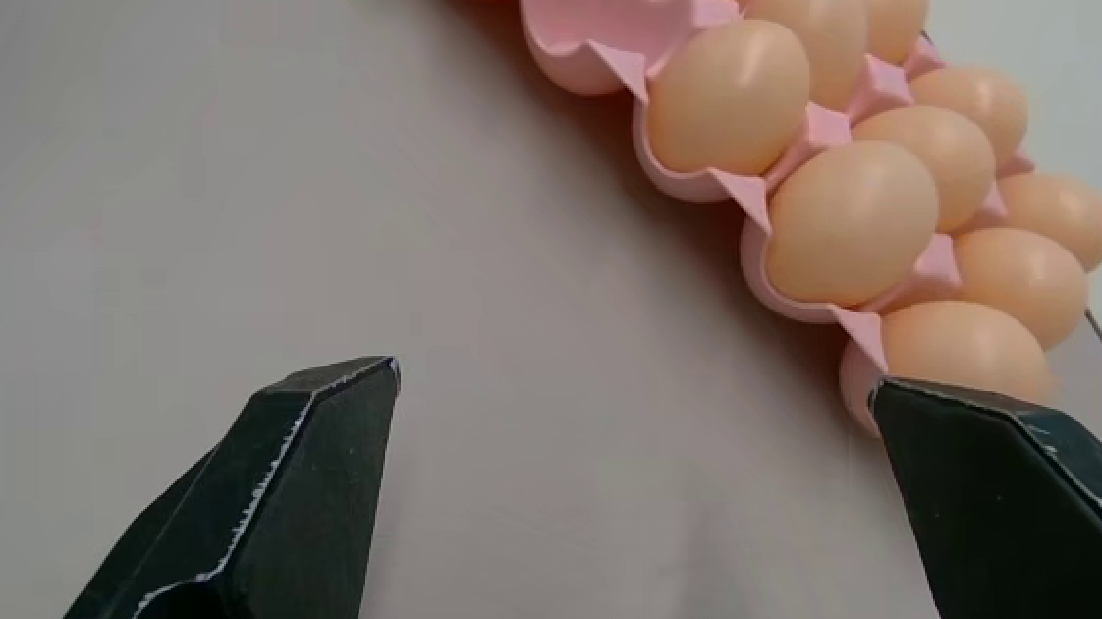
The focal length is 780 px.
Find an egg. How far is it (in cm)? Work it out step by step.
Position in the image: (853, 215)
Edges: (771, 214), (931, 230)
Span in the image = √((931 − 771)² + (230 − 214)²) = 161 px
True span ≈ 4.1 cm
Distance = focal length × true span ÷ span in the image = 780 × 4.1 ÷ 161 = 19.9 cm
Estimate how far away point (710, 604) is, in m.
0.166
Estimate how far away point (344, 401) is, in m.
0.080
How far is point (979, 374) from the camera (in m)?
0.188
